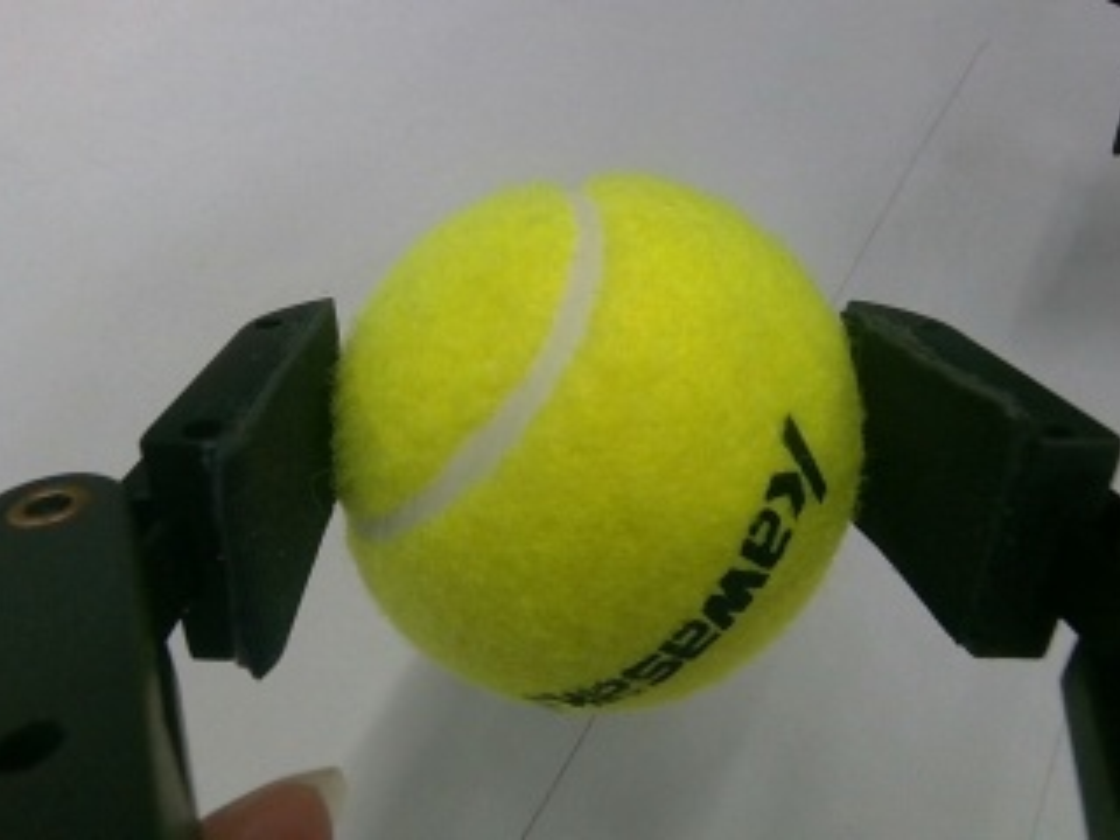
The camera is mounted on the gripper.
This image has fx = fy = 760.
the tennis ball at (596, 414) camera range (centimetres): 7.7
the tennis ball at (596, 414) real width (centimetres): 6.5
